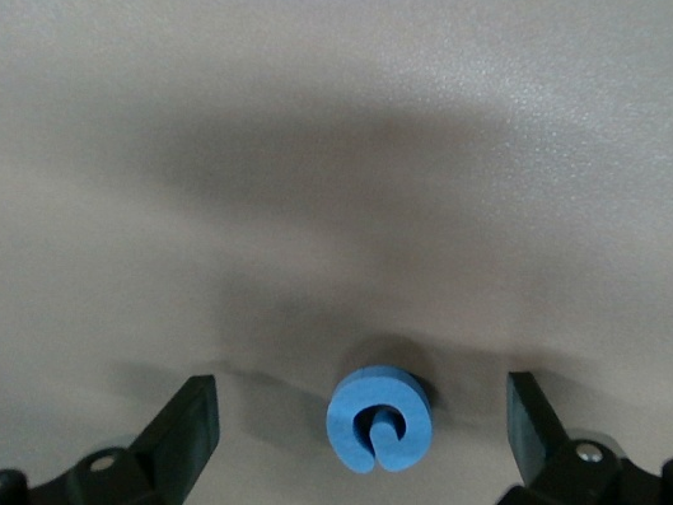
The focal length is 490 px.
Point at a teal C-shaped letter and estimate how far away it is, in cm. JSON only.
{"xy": [381, 419], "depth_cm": 13.9}
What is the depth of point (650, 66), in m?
0.127
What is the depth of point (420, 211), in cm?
13.7
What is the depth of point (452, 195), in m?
0.136
